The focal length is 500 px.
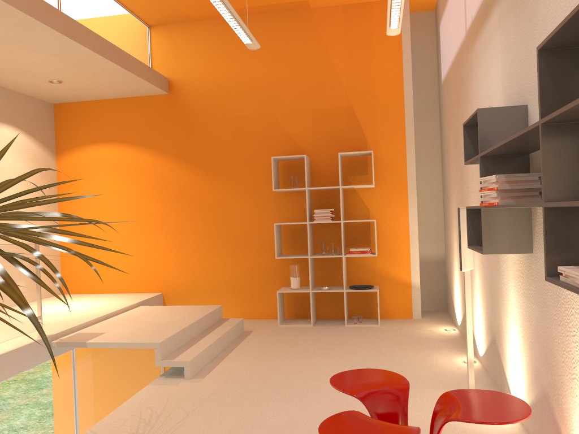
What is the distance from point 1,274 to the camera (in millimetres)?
1840

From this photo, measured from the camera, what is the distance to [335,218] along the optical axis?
243 inches

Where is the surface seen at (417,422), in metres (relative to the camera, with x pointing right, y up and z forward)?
(0.79, -1.27, 3.09)

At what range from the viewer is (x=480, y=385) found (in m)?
3.69

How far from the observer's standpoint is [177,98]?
6510 millimetres

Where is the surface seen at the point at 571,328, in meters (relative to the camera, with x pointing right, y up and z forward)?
(1.21, -0.48, 2.16)

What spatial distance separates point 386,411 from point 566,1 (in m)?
1.97

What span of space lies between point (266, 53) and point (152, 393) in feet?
14.0

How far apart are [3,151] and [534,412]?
9.79 ft

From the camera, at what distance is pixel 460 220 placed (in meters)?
3.49

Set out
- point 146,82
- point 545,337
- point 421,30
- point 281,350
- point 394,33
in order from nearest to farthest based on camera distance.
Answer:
point 545,337
point 394,33
point 281,350
point 146,82
point 421,30

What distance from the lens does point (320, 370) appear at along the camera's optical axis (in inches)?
165

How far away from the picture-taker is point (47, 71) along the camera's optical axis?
5.37 metres

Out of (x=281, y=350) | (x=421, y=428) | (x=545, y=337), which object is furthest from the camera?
(x=281, y=350)

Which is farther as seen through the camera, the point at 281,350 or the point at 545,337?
the point at 281,350

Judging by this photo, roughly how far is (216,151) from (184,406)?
11.9 ft

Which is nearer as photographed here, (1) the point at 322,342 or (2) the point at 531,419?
(2) the point at 531,419

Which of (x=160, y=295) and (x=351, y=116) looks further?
(x=160, y=295)

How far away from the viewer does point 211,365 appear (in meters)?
4.46

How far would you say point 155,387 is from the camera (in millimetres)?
3920

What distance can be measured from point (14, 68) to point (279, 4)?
3034 millimetres

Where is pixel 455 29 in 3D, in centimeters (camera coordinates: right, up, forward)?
(160, 182, 485)

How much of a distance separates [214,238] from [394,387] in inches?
168
